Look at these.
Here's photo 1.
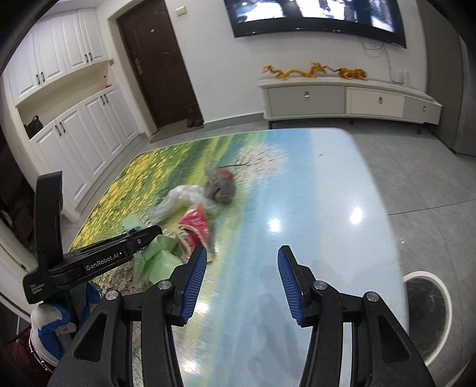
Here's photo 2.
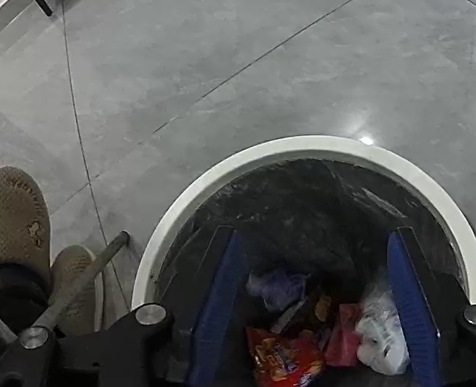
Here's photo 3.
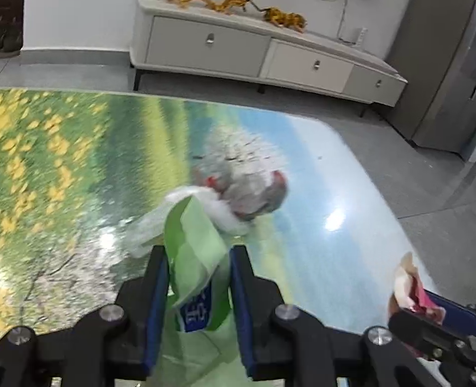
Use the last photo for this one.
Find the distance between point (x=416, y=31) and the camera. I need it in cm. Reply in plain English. The camera sees point (x=416, y=31) at a depth of 174cm.
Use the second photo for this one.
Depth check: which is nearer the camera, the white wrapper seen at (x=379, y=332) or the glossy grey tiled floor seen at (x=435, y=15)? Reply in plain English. Comparing how far the white wrapper seen at (x=379, y=332) and the glossy grey tiled floor seen at (x=435, y=15) are from the camera, the nearer is the white wrapper.
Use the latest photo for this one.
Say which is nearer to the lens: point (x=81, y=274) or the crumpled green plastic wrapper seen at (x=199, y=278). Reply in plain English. Of point (x=81, y=274) and the crumpled green plastic wrapper seen at (x=199, y=278), nearest the camera position is the crumpled green plastic wrapper seen at (x=199, y=278).
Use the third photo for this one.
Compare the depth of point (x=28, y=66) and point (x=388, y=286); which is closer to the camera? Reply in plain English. Measured from the camera, the closer of point (x=28, y=66) and point (x=388, y=286) is point (x=388, y=286).
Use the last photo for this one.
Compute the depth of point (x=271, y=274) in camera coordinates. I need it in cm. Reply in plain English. The distance between the camera and point (x=271, y=274) comes out to 25cm.
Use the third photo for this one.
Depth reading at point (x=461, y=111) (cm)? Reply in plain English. By my estimate, point (x=461, y=111) is 187cm from the camera.
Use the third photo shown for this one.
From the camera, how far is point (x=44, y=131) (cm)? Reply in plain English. Point (x=44, y=131) has a depth from the camera of 29cm.
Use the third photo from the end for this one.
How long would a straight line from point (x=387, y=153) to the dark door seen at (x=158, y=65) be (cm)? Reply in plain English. The actual distance between point (x=387, y=153) and the dark door seen at (x=158, y=65) is close to 261cm.
